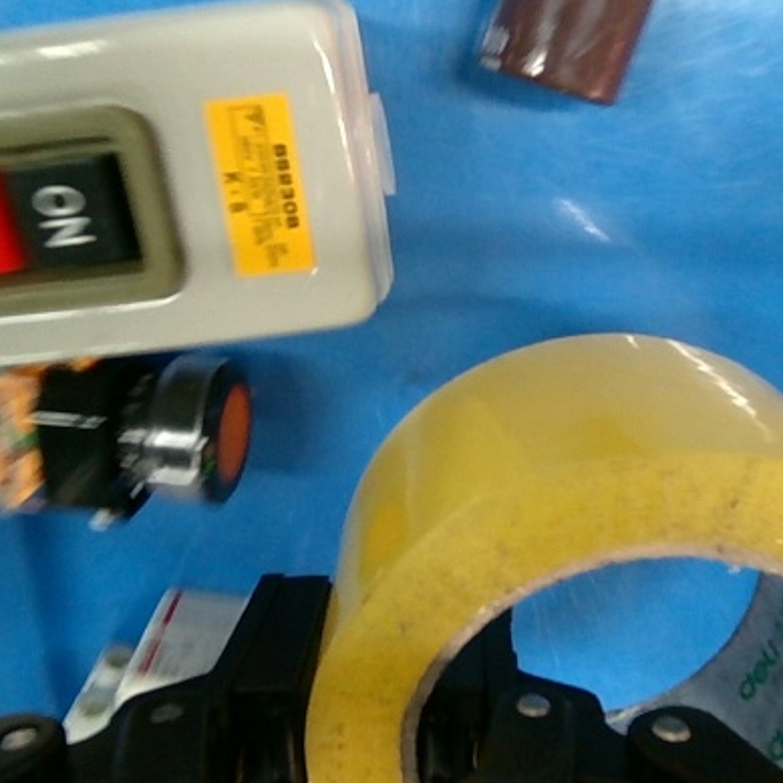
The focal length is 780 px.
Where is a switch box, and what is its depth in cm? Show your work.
Location: (158, 182)
Opposite edges: (68, 26), (111, 353)
Size in the image = √((111 - 68)² + (353 - 26)²) = 330 px
Actual size ≈ 5.6 cm
Depth = focal length × actual size / size in the image = 780 × 5.6 / 330 = 13.2 cm
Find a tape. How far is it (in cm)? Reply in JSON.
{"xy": [572, 457], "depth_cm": 9.8}
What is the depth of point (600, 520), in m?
0.098
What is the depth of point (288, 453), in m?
0.209
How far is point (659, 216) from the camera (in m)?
0.185
